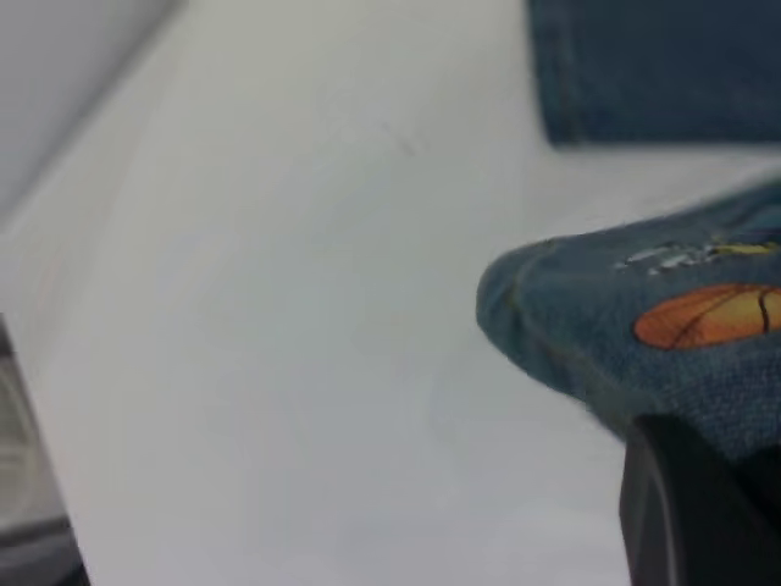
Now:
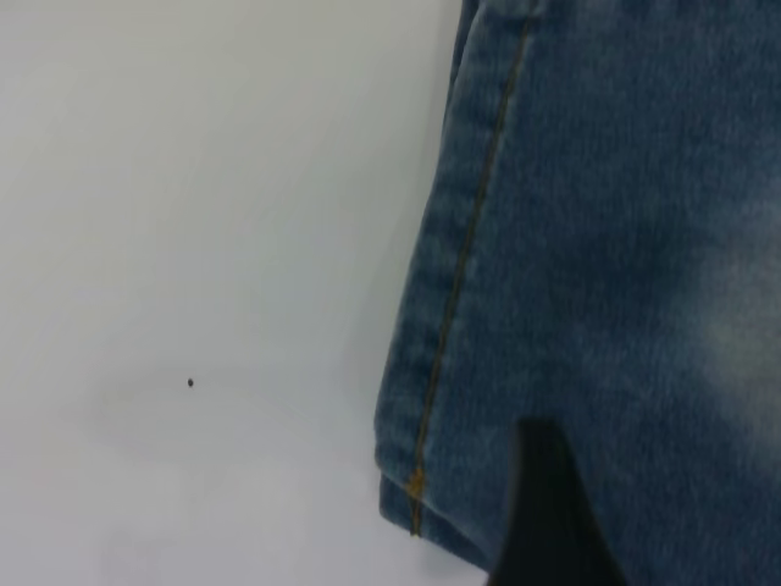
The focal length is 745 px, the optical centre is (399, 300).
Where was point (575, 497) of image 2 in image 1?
on the gripper
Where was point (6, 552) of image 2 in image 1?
[359, 316]
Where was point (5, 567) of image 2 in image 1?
[361, 325]
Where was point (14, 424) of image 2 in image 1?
[336, 243]
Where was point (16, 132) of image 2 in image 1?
[274, 82]
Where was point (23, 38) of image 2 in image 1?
[259, 24]
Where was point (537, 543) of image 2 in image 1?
on the gripper
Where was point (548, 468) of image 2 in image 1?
on the gripper
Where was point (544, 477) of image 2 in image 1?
on the gripper
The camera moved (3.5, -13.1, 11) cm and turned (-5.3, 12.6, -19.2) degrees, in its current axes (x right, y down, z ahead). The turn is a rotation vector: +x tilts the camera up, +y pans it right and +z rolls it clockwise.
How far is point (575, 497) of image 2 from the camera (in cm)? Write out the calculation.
Same point in image 1: it moves with the camera, so can't triangulate
Depth by eye ≈ 9.9 cm
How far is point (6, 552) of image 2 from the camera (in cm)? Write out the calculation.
Same point in image 1: (359, 316)
Lens distortion: small
Without the rotation = (359, 316) rotated by (5.3, -12.6, 19.2) degrees = (201, 205)
Disparity in y = 205 − 552 = -347 px
Pixels from centre = 205 − 300 = -95 px
Depth = (focal length × move down − pixels from centre × move ahead) ÷ disparity = (745 × (-13.1) − (-95) × 11) ÷ (-347) = (-9759.5 − (-1045)) ÷ (-347) = -8714.5 ÷ (-347) = 25.1 cm
